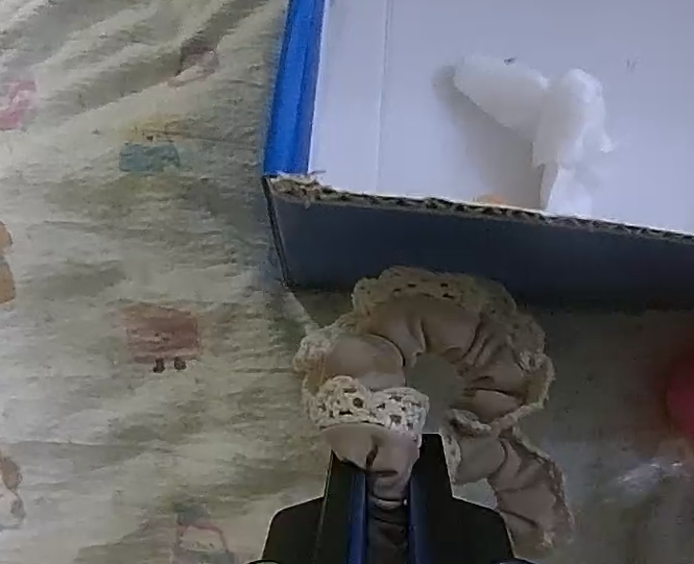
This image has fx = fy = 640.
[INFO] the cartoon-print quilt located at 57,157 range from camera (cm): 20
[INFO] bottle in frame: nope
